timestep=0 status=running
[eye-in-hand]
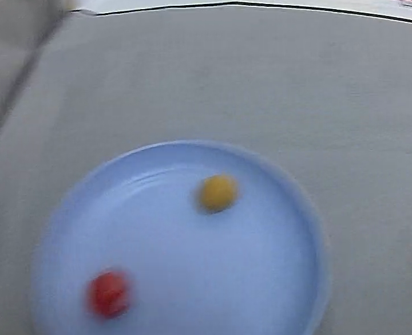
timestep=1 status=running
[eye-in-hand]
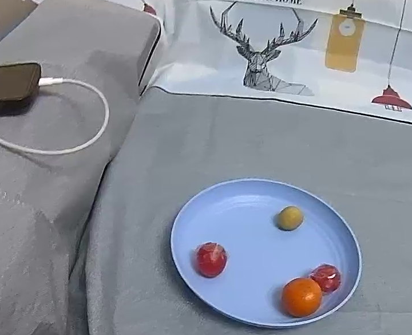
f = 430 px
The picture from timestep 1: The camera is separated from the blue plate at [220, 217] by 47.2cm.
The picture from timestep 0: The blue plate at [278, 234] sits 29.5cm from the camera.
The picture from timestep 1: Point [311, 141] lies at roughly 61.8cm from the camera.
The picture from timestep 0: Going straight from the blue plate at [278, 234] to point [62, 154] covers 20.2cm.
